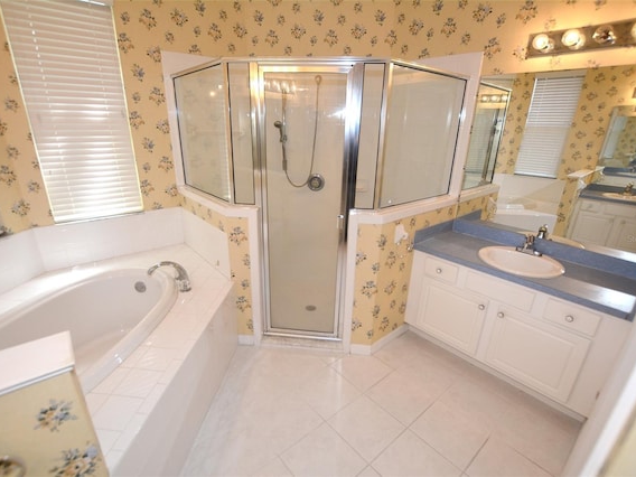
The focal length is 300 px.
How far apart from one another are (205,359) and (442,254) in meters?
1.57

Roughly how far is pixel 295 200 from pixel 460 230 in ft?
4.26

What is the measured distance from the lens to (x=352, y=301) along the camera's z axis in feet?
6.80

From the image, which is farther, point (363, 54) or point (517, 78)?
point (363, 54)

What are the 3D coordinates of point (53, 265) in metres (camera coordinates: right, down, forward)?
(-1.86, 0.19, 2.07)

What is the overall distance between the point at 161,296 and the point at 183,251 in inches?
27.5

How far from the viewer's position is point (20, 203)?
1.88 meters

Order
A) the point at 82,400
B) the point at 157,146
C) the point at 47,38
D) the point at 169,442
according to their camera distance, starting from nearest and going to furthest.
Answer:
the point at 82,400 < the point at 169,442 < the point at 47,38 < the point at 157,146

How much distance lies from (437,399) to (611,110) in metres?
1.87

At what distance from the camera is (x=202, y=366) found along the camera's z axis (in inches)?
62.4

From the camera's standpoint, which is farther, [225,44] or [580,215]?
[225,44]

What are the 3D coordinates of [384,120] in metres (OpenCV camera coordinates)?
(0.39, -0.70, 1.81)

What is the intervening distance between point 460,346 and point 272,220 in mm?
1533

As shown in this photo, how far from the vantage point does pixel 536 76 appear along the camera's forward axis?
184cm

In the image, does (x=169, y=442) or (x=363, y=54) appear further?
(x=363, y=54)

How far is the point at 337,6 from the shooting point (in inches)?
89.0

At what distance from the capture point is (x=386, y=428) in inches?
64.8

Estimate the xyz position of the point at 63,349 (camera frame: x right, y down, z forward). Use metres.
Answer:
(-0.62, 0.27, 0.71)

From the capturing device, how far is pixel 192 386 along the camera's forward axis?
1474 millimetres

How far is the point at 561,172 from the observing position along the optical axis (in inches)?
74.5

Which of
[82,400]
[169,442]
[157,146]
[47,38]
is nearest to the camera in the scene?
[82,400]

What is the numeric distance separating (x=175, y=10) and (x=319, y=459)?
114 inches

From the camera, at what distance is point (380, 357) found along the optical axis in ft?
7.05
